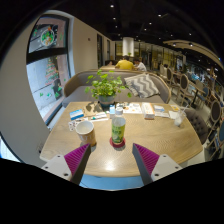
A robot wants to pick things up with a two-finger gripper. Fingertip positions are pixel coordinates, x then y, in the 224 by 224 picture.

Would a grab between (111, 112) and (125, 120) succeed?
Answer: Yes

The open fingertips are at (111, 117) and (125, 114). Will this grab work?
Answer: Yes

